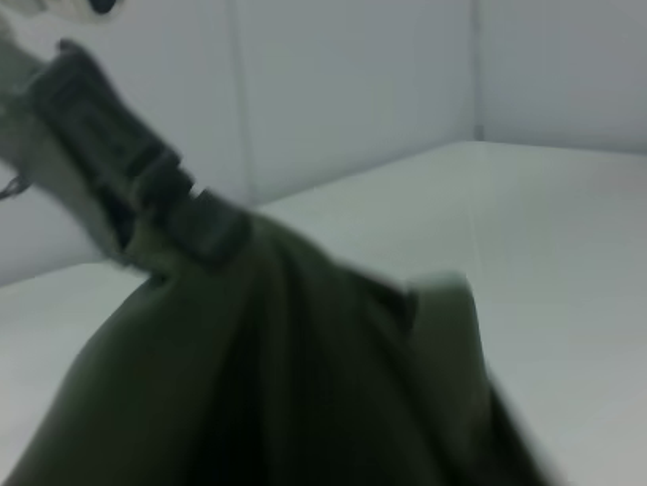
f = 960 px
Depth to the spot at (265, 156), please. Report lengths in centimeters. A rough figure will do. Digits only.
117
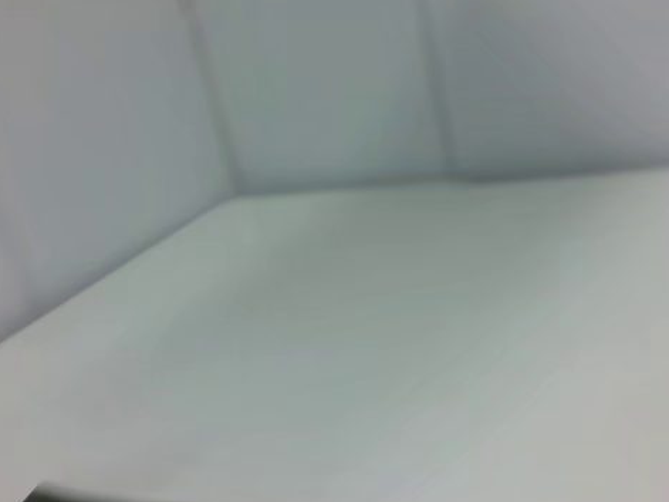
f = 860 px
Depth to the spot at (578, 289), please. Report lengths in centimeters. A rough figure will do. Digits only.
72
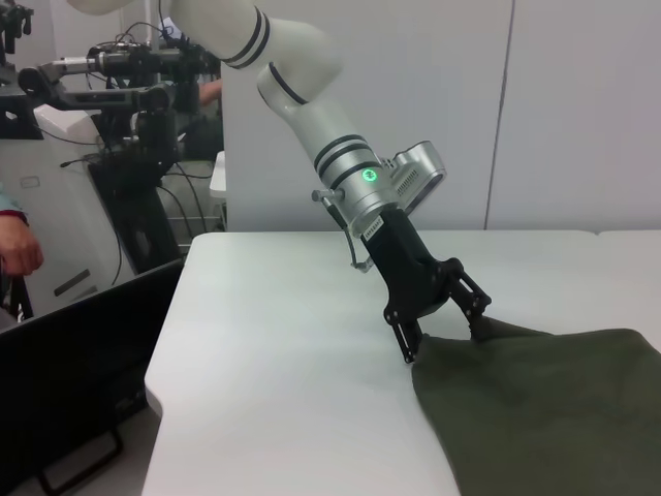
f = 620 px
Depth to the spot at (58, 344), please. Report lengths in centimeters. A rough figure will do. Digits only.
69
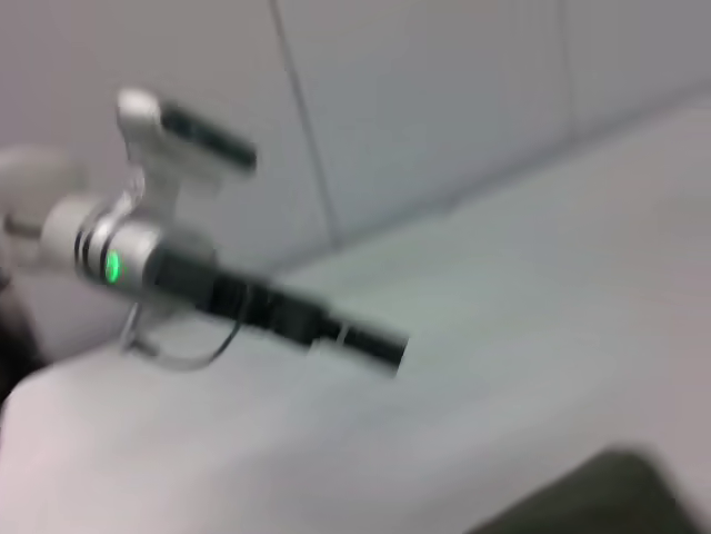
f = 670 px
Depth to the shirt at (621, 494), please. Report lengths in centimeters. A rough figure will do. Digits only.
43
